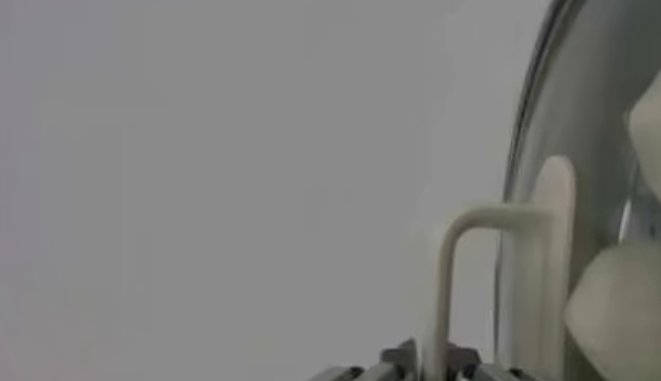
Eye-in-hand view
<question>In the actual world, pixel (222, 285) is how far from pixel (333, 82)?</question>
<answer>21.3 centimeters</answer>
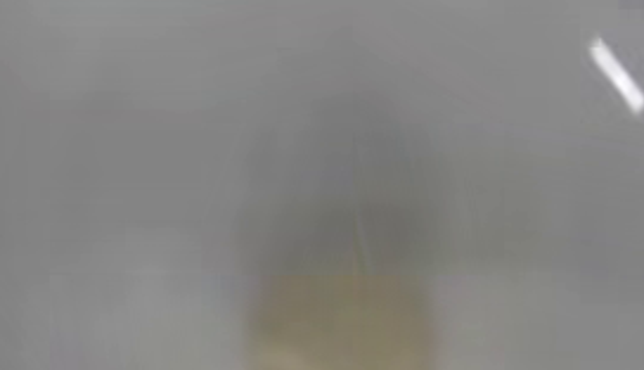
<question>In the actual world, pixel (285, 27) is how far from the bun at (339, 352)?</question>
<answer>13.6 centimeters</answer>
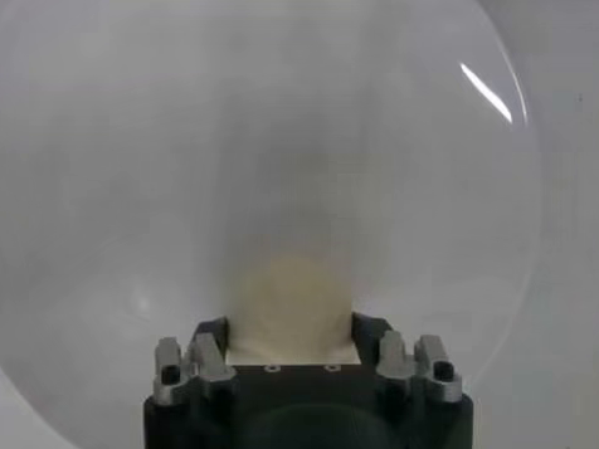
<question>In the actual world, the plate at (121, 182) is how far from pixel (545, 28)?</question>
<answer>28.2 centimeters</answer>
